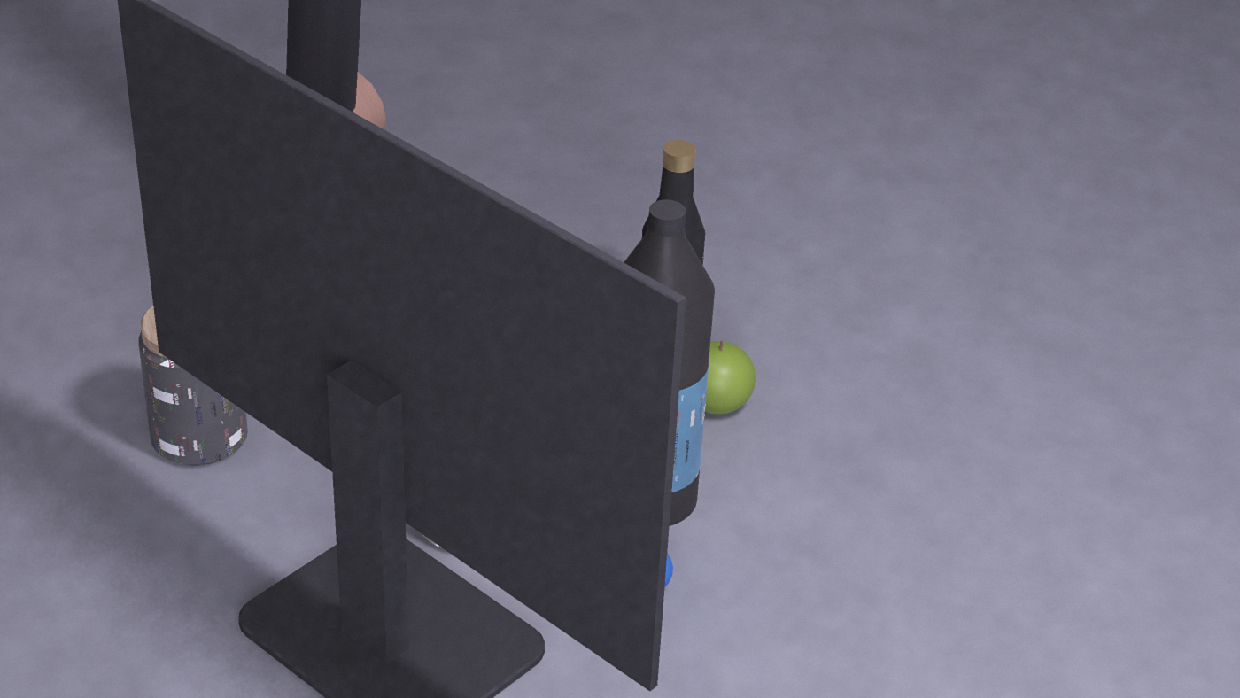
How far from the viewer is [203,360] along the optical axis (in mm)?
1755

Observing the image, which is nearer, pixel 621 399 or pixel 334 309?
pixel 621 399

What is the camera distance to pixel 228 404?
6.177ft

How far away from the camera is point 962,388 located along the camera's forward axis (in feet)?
6.719

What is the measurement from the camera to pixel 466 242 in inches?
56.17

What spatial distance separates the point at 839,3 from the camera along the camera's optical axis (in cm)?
266.5

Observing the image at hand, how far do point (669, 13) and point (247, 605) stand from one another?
3.724 ft

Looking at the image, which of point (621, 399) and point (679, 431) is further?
point (679, 431)

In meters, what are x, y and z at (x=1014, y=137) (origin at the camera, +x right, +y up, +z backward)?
(0.455, 0.243, -2.423)

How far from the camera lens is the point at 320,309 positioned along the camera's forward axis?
1.594 m

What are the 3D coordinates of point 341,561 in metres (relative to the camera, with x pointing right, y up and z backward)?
(-0.224, -0.170, -1.688)

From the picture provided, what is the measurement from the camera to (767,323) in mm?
2119

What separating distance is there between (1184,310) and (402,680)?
0.942 metres

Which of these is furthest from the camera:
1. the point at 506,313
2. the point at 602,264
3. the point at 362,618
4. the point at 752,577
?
the point at 752,577

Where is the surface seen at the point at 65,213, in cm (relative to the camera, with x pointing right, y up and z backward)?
(-58.7, 14.3, -222.3)

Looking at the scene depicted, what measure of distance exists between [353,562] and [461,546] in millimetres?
118

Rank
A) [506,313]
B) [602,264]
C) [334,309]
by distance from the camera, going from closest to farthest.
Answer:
[602,264]
[506,313]
[334,309]

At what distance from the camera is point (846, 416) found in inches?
78.97

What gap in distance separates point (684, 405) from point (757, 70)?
0.831 metres

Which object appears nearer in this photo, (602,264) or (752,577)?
(602,264)

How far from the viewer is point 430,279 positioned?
4.839 ft

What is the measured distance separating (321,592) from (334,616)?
3.2 cm

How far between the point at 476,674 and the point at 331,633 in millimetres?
128
